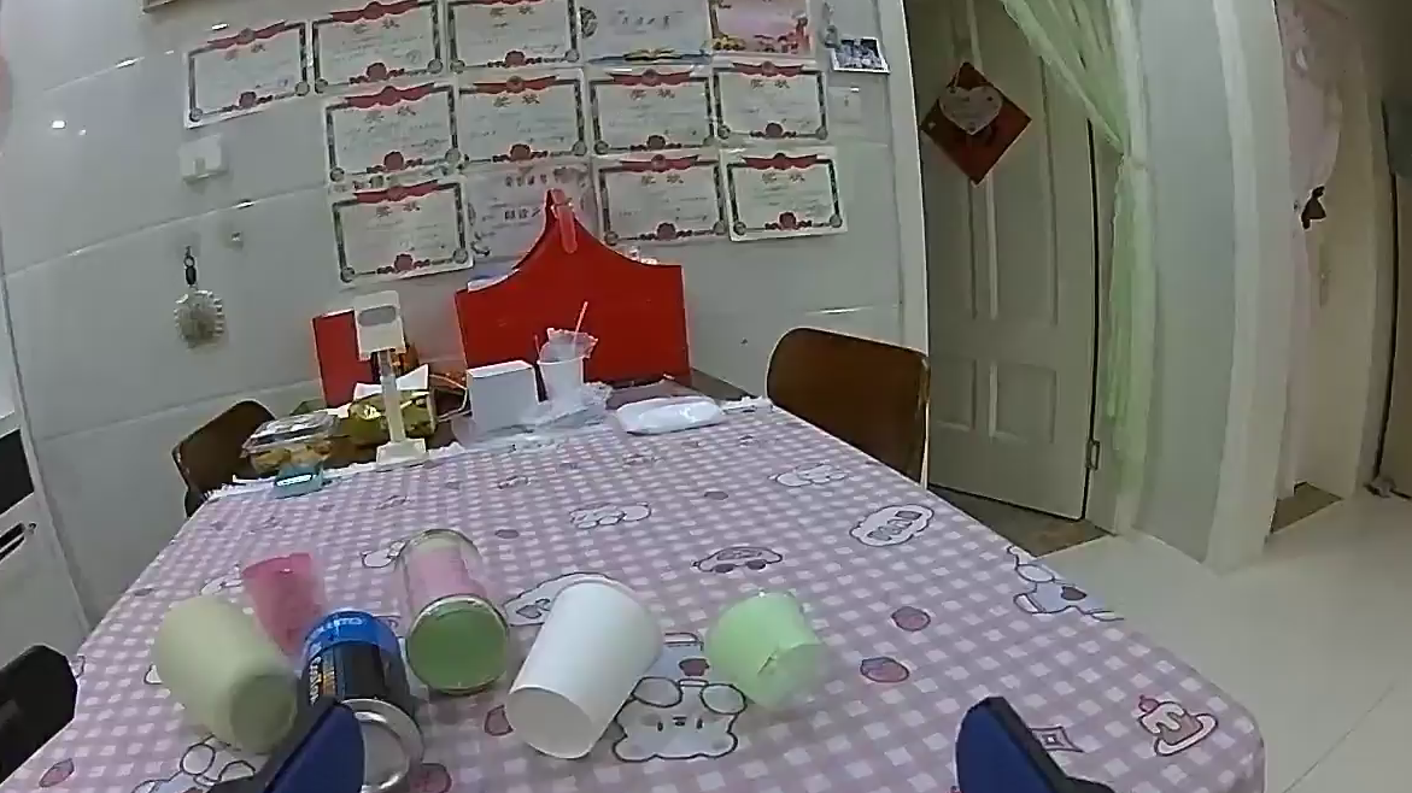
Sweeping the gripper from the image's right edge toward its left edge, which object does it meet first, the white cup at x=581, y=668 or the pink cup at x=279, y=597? the white cup
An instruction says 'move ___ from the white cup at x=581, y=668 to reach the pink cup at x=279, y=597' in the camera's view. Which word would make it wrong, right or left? right
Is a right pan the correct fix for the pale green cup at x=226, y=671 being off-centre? no
